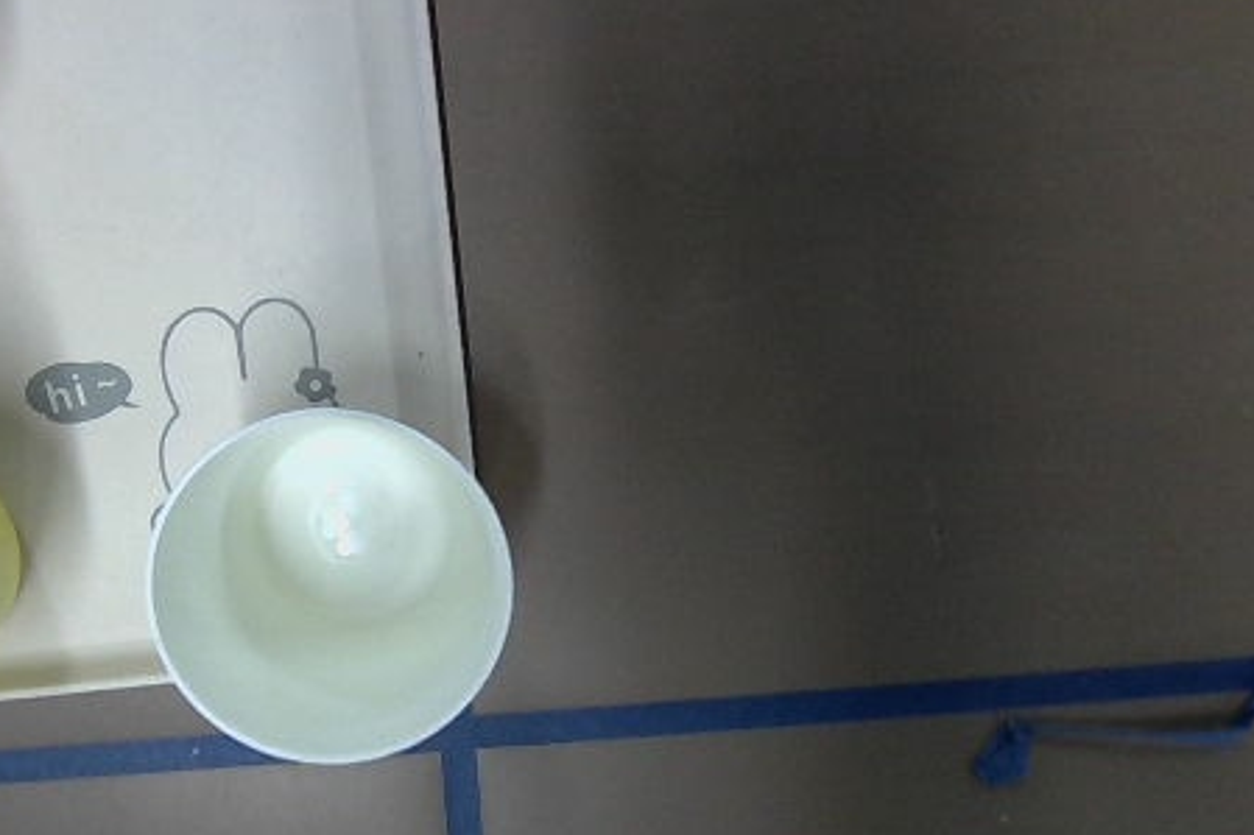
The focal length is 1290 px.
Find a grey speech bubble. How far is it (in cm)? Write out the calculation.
Location: (74, 395)
Edge pixels: (26, 396), (132, 389)
Size in the image = sqrt((132 - 26)**2 + (396 - 389)**2) = 106 px
Physical size ~ 2.8 cm
Depth = focal length * physical size / size in the image = 1290 * 2.8 / 106 = 34.1 cm
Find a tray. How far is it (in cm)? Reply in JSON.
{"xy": [160, 230], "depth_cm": 34.1}
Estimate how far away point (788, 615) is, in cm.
36.3
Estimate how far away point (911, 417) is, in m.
0.354
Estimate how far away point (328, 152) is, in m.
0.338
